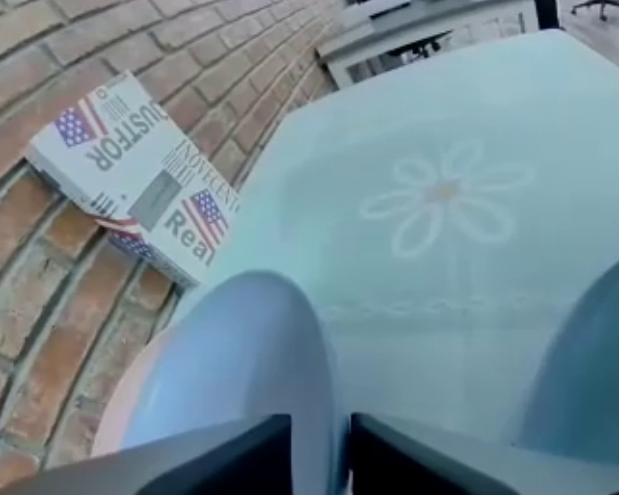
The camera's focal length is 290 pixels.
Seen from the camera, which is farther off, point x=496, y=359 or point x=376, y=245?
Point x=376, y=245, it's more distant.
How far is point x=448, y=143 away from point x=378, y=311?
Roughly 22.5 cm in a straight line.
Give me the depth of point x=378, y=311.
Roughly 22.4 cm from the viewpoint.
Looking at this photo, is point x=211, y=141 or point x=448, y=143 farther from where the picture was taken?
point x=211, y=141
